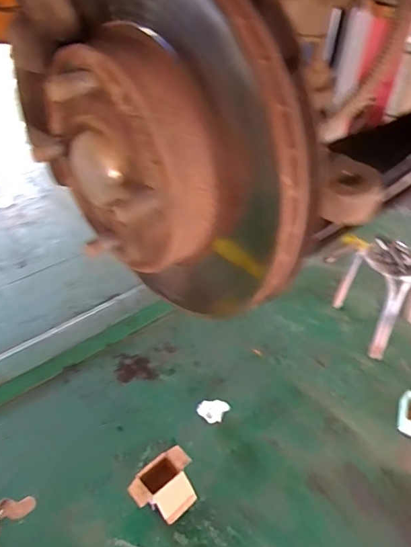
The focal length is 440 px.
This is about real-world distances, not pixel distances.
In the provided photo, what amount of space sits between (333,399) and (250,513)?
0.550 metres

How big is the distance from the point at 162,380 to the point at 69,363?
396 mm

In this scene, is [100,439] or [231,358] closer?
[100,439]

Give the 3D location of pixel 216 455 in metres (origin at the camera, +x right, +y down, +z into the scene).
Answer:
(0.042, 0.668, 1.639)

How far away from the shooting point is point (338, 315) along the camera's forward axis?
2277 mm

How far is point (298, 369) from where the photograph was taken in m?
1.943

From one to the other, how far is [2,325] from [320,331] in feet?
4.842

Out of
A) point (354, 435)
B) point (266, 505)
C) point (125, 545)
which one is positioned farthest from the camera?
point (354, 435)

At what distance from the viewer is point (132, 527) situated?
4.701 ft

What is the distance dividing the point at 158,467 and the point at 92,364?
579 mm

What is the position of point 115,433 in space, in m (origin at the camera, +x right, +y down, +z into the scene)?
(-0.335, 0.594, 1.666)

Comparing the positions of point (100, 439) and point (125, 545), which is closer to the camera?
point (125, 545)

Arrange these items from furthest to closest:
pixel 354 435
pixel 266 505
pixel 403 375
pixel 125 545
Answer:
pixel 403 375, pixel 354 435, pixel 266 505, pixel 125 545

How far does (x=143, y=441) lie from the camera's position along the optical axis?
165.4cm

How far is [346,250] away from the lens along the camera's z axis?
245.9 centimetres

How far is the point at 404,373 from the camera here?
1.949 metres

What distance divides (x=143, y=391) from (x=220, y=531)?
1.958 feet

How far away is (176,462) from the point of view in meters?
1.517

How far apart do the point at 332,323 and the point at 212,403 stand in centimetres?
85.8

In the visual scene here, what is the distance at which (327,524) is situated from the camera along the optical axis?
60.38 inches

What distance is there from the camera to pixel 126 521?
1443mm

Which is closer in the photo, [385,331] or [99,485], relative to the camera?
[99,485]

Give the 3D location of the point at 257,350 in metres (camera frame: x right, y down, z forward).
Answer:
(0.232, 0.340, 1.966)
